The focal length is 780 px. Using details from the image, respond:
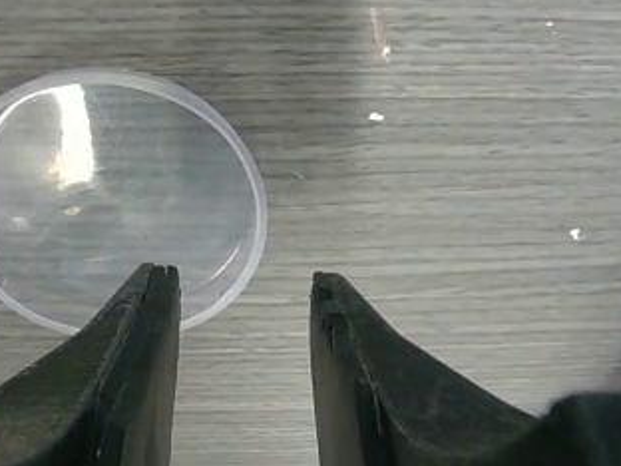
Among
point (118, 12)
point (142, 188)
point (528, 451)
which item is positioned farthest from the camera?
point (142, 188)

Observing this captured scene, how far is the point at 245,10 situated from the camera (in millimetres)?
144

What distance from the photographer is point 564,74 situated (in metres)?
0.16

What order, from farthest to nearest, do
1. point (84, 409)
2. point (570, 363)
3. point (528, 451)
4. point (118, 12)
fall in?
point (570, 363), point (118, 12), point (84, 409), point (528, 451)

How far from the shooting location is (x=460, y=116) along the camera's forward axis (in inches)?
6.31

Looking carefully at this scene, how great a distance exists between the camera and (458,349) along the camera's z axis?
198 mm

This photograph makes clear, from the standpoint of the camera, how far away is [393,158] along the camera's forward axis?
16.5 cm

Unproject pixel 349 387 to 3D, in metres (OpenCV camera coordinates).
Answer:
(0.004, 0.017, 0.090)

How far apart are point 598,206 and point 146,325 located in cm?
10.9

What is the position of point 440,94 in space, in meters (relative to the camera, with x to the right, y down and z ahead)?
(0.026, -0.028, 0.157)

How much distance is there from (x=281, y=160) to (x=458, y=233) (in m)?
0.04

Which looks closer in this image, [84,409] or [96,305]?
[84,409]

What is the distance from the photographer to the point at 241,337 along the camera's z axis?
0.19 m

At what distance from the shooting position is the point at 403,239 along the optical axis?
177 mm

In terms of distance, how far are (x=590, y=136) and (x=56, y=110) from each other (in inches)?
4.31

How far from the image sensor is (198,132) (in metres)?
0.16

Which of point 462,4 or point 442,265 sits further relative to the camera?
point 442,265

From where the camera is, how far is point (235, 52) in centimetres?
14.9

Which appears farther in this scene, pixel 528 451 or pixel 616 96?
pixel 616 96

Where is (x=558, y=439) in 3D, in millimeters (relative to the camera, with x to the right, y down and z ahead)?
(12, 10, 40)

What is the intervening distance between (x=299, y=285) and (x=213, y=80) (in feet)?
0.18

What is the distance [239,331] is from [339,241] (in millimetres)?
35

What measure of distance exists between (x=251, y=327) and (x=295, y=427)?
1.45 inches
